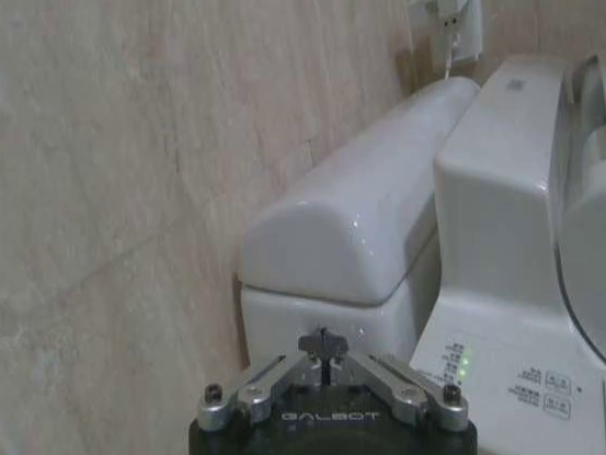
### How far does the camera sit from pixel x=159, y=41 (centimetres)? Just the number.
28.9

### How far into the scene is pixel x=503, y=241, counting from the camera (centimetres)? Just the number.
22.1

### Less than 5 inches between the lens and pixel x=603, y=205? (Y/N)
N

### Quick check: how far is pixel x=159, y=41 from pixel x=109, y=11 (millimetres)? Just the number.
39

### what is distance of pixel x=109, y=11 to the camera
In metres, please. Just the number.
0.259

